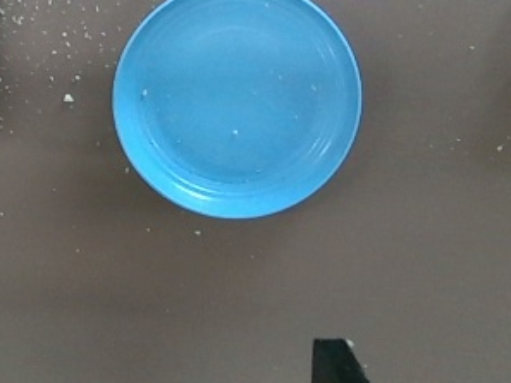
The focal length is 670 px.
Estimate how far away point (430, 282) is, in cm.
59.0
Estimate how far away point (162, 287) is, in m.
0.606
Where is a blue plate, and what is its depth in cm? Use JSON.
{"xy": [236, 86], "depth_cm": 54.9}
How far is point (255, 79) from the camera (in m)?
0.546
